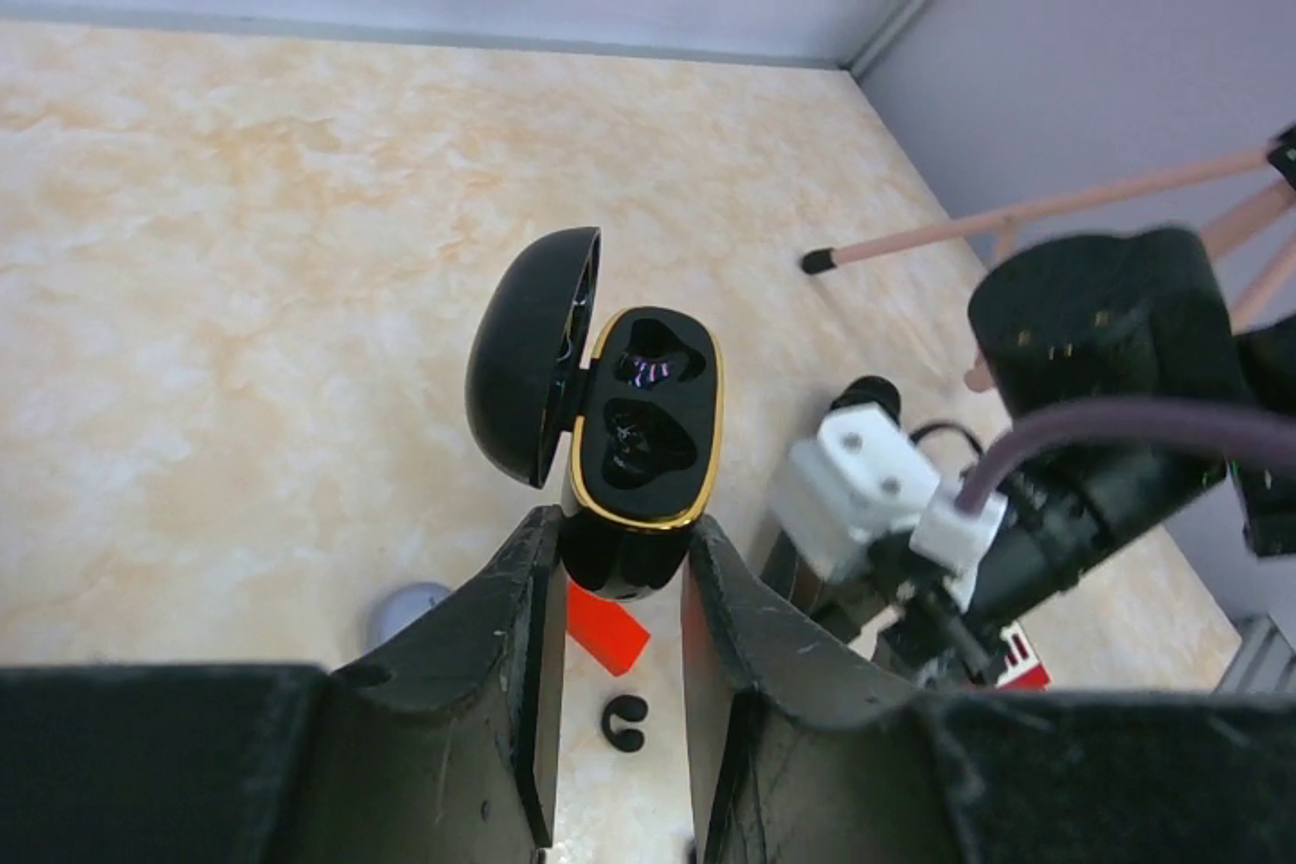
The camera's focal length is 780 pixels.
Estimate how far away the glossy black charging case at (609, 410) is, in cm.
12.1
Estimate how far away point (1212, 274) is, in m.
0.233
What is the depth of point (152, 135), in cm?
41.0
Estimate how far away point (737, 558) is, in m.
0.116
